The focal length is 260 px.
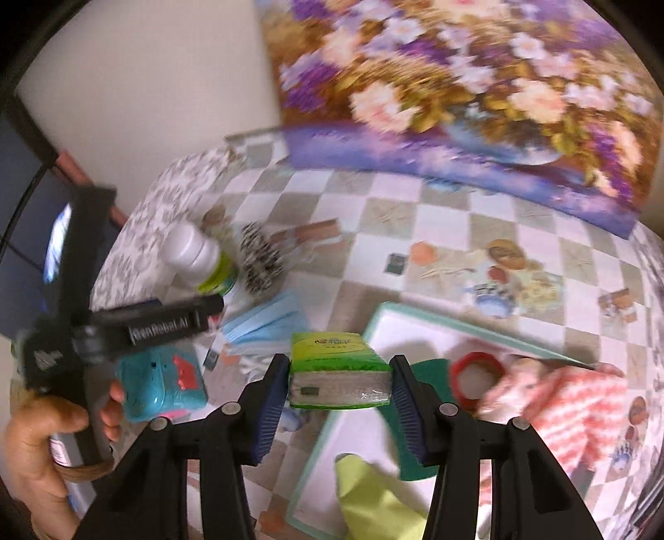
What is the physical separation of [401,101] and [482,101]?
0.10 meters

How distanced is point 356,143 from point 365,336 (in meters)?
0.26

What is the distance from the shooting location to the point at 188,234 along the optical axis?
22.3 cm

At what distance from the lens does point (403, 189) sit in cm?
31.2

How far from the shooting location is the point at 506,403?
14.8 cm

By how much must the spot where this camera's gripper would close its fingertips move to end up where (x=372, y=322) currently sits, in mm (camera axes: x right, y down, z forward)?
(30, -10, 91)

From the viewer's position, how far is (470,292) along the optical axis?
0.786ft

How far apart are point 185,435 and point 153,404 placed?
0.18 m

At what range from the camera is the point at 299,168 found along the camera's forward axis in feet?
1.22

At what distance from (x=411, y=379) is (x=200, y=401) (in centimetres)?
24.9

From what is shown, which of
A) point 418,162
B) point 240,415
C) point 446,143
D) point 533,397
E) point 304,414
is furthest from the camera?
point 418,162

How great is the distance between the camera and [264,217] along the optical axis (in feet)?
1.14

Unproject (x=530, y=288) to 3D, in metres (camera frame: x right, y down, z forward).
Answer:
(0.215, -0.005, 0.222)

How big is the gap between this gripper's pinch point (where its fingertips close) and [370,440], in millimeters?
127

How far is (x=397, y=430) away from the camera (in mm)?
178

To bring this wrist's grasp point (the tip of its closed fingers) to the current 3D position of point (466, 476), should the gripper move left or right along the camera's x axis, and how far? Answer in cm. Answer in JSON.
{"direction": "right", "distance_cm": 3.2}

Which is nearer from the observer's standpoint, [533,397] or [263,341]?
[533,397]

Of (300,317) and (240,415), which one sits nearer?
(240,415)

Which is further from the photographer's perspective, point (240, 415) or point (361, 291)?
point (361, 291)

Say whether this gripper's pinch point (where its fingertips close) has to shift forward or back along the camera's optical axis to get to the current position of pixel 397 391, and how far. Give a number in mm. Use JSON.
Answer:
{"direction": "back", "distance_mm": 28}

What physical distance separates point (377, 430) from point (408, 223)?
0.23 metres

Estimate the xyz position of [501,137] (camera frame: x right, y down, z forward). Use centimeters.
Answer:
(20.4, -19.2, 22.2)

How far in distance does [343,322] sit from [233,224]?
0.761 ft

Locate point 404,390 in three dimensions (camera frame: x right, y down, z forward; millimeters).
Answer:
(27, 39, 94)

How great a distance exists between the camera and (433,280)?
0.833 feet

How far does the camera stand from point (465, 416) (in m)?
0.07

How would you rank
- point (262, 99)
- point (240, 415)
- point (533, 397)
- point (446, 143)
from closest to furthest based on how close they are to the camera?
point (240, 415), point (533, 397), point (446, 143), point (262, 99)
